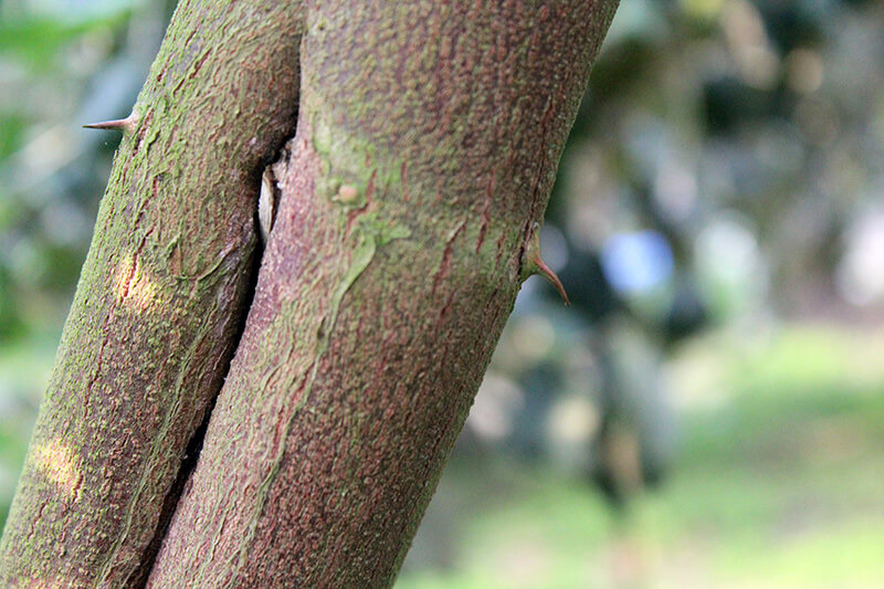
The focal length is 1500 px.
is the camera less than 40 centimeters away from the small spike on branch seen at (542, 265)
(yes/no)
yes
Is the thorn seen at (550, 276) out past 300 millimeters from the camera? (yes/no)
no
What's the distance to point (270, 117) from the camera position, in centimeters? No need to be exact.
The camera is separated from point (270, 117) by 21 centimeters.
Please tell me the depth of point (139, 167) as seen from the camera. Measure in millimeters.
From where the picture was taken, point (139, 167) is about 211 millimeters away.
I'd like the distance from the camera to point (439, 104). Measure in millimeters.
From the lens, point (439, 104) is about 190 millimeters away.
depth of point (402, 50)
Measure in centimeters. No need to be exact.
The camera is separated from point (402, 50) by 19 centimeters.
